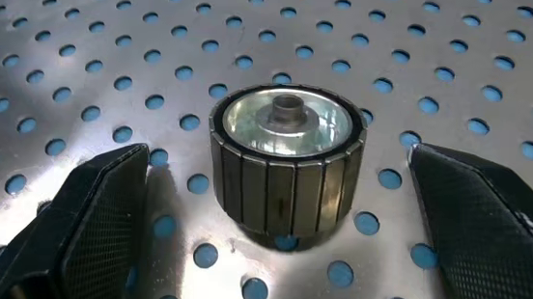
**Question:** Edge to edge, how wide is the metal roller?
**Answer:** About 34 mm.

**Question:** If I'm looking through this camera, how far away is the metal roller?
**Answer:** About 87 mm.

